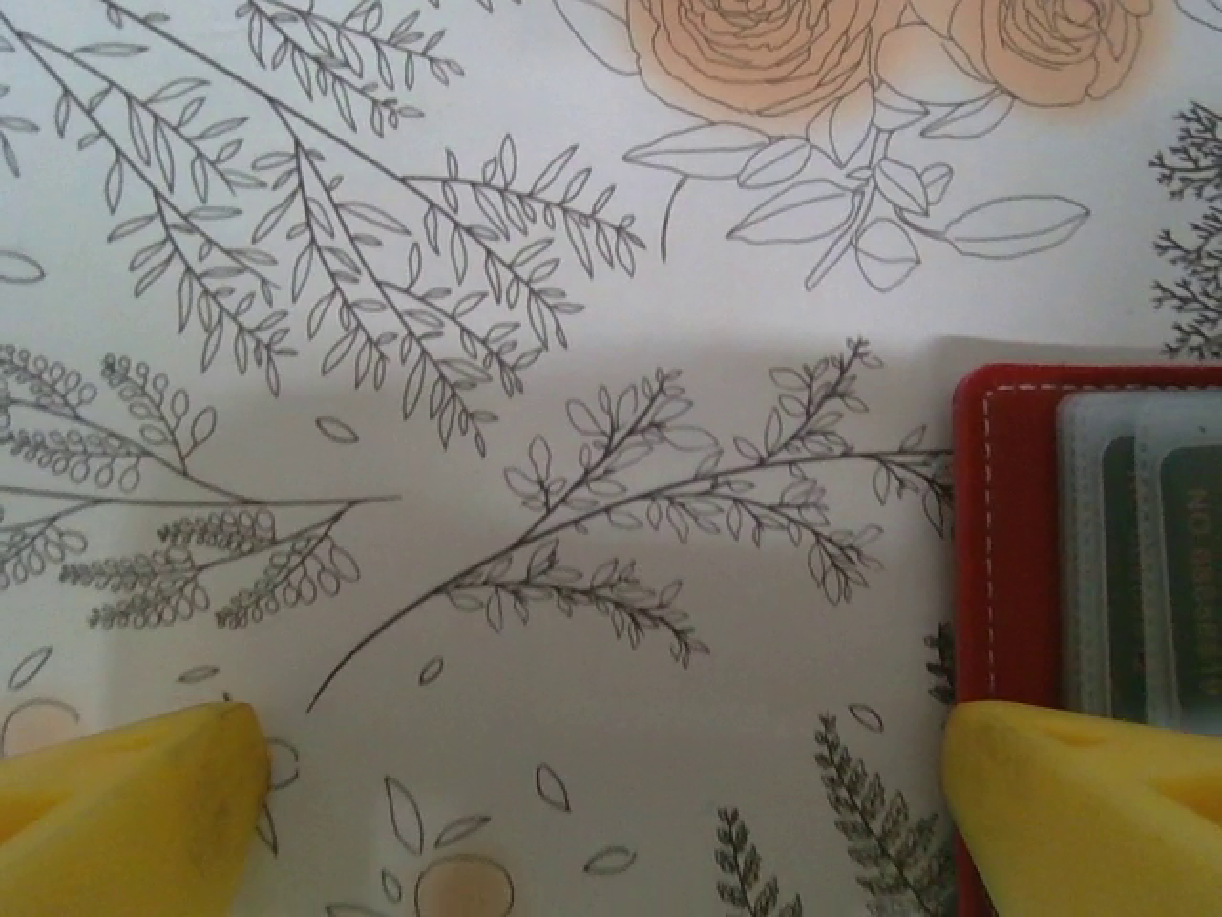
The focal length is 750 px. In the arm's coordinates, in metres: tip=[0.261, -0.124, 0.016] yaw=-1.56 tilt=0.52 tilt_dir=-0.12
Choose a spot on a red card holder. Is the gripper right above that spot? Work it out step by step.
Red card holder: at (1007, 549)
Spot straight below the gripper: (629, 721)
Gap right in the image ≈ 0.047 m
Gap up in the image ≈ 0.022 m
Image right, in the arm's axes = (cos(yaw), sin(yaw)) = (cos(-1.56), sin(-1.56)) = (0.011, -1.000)
Image up, in the arm's axes = (-sin(yaw), cos(yaw)) = (1.000, 0.011)
Move = gap right × image right + gap up × image up = 0.047 × (0.011, -1.000) + 0.022 × (1.000, 0.011) = (0.023, -0.047) m
New position = tip + move = (0.261, -0.124) + (0.023, -0.047) = (0.284, -0.171) m
Length of the move = √(0.023² + (-0.047)²) = 0.052 m
Lined up (within 0.02 m)? 0.052 ≥ 0.02, so no
